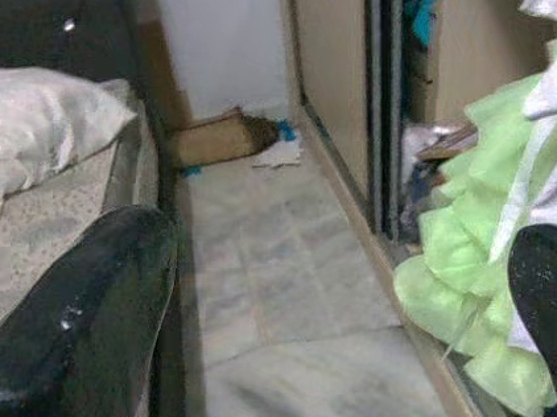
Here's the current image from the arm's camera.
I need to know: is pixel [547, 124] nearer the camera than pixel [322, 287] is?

yep

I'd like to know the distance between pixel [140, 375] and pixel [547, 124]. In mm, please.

606

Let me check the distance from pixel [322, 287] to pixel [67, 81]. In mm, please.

671

